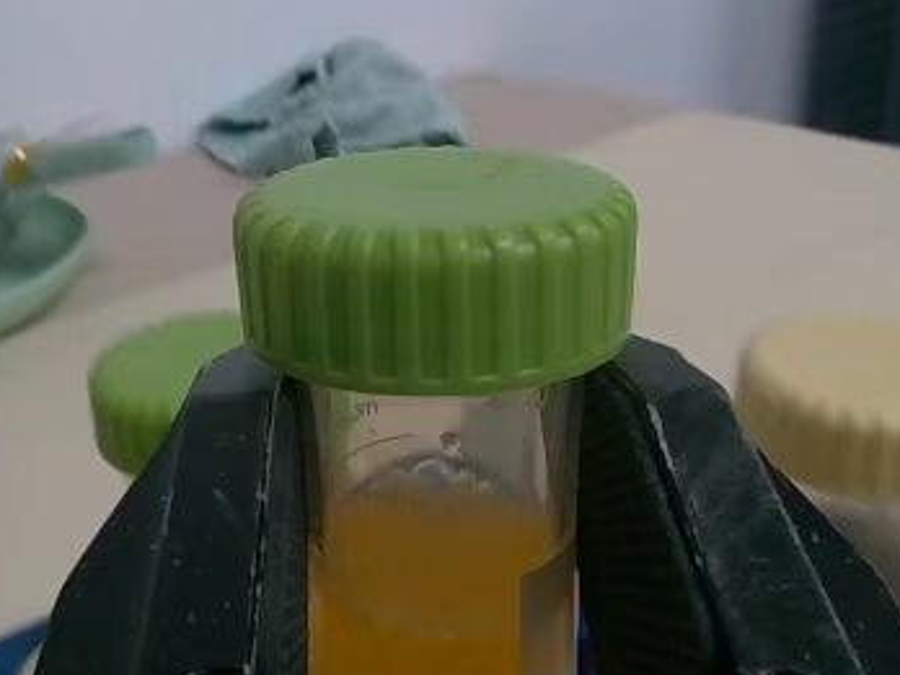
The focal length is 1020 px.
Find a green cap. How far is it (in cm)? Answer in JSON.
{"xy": [430, 267], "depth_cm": 7.2}
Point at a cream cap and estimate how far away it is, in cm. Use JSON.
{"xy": [872, 407], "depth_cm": 12.6}
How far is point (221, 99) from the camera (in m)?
0.703
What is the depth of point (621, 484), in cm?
7.9
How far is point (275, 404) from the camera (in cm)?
8.4
